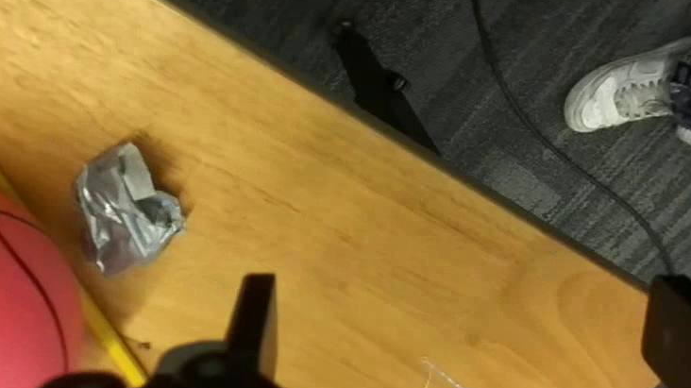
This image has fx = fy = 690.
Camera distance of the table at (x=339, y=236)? 30.7 centimeters
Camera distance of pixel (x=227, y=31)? 27.7 centimeters
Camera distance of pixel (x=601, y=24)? 120.9 centimeters
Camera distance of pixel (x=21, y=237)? 23.5 centimeters
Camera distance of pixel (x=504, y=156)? 127.5 centimeters
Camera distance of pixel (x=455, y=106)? 123.3 centimeters
